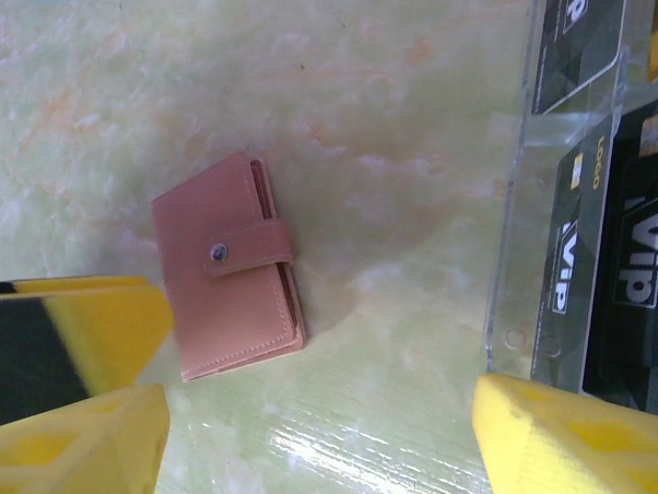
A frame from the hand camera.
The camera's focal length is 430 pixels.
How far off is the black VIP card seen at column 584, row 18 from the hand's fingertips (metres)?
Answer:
0.150
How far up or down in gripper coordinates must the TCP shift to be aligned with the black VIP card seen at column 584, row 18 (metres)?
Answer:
0.078 up
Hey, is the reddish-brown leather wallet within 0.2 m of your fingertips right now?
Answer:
yes
